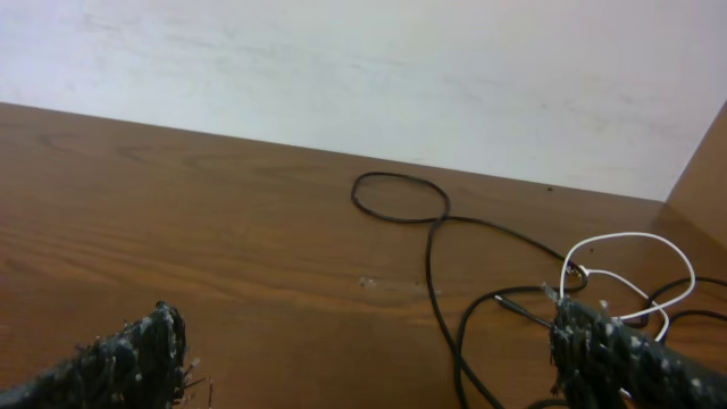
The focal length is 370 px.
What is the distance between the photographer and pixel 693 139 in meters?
0.59

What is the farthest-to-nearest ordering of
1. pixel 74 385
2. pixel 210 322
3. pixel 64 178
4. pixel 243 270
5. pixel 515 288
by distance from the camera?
pixel 64 178 → pixel 515 288 → pixel 243 270 → pixel 210 322 → pixel 74 385

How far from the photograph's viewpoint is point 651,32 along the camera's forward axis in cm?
52.2

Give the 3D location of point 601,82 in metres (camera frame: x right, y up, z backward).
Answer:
(0.367, 0.183, -0.555)

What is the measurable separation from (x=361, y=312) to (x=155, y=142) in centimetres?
42.6

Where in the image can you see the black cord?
[429,267]

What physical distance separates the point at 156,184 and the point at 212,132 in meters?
0.19

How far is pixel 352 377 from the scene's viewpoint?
26.7 cm

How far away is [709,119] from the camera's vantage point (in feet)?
1.90

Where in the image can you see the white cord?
(649,235)

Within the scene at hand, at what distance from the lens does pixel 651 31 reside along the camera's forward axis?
0.52 metres

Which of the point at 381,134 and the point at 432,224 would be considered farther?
the point at 381,134

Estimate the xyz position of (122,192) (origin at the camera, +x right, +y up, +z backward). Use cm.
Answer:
(-27.5, 1.2, -42.3)

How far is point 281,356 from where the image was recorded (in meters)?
0.27

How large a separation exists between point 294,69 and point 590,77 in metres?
0.45

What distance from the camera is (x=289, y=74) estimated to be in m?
0.56

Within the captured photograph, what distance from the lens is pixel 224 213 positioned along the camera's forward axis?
42.0cm

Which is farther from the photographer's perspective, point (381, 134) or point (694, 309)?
point (381, 134)

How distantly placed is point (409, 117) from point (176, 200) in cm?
36.0
